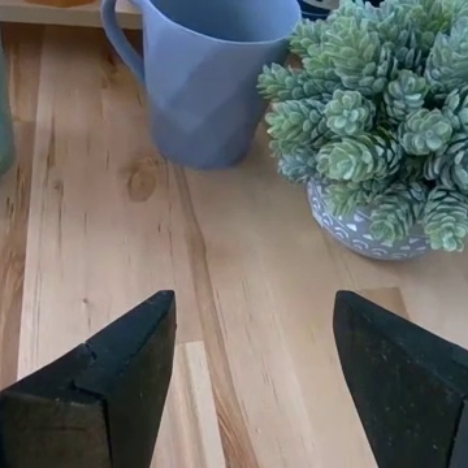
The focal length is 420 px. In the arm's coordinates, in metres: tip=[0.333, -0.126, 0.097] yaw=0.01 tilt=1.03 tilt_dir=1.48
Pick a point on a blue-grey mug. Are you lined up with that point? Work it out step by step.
Blue-grey mug: pixel (199, 72)
Going straight down, the gripper lands at: (205, 425)
Error right in the image ≈ -0.018 m
Error up in the image ≈ 0.154 m
Image right, in the arm's axes = (cos(yaw), sin(yaw)) = (cos(0.01), sin(0.01)) = (1.000, 0.010)
Image up, in the arm's axes = (-sin(yaw), cos(yaw)) = (-0.010, 1.000)
Move = error right × image right + error up × image up = -0.018 × (1.000, 0.010) + 0.154 × (-0.010, 1.000) = (-0.020, 0.154) m
Goal = tip + move = (0.333, -0.126) + (-0.020, 0.154) = (0.313, 0.028) m
Length of the move = √((-0.020)² + 0.154²) = 0.155 m
Lined up (within 0.02 m)? 0.155 ≥ 0.02, so no
